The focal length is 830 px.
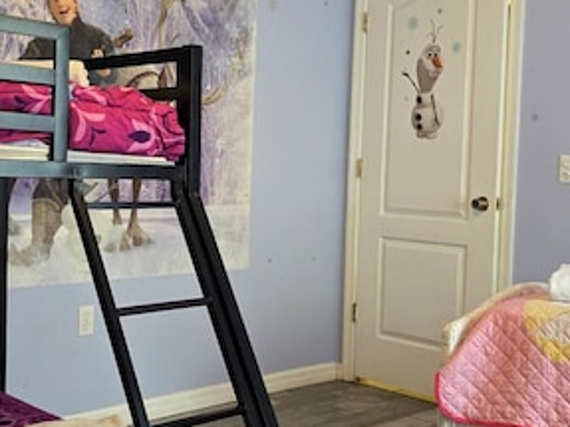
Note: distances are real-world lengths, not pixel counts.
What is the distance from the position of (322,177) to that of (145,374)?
1371 mm

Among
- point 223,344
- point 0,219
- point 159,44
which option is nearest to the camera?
point 223,344

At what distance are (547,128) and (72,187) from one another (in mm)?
2383

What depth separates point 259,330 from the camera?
3.85 m

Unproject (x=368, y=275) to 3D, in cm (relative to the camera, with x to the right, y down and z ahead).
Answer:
(41, 31, 421)

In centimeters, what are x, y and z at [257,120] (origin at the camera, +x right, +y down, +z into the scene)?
(-13, -43, 377)

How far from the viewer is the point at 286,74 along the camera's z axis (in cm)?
389

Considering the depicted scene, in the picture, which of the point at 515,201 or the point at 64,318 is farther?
the point at 515,201

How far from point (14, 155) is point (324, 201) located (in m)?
2.57

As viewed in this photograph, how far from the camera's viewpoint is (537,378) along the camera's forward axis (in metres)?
2.53

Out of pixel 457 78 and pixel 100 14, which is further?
pixel 457 78

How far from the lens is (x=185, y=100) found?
211cm

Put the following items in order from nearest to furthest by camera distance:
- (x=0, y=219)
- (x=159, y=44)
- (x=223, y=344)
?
(x=223, y=344) < (x=0, y=219) < (x=159, y=44)

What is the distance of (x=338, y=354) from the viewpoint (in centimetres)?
429

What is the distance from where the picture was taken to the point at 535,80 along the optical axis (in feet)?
12.0

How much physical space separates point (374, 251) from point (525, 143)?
92cm

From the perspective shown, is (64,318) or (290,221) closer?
(64,318)

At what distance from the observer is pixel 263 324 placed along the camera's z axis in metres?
3.86

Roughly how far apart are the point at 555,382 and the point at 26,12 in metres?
2.10

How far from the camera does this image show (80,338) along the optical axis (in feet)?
10.1

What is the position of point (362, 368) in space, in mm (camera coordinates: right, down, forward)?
(379, 774, 4229)

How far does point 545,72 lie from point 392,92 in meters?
0.75

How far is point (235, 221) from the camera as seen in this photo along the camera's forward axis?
12.1ft
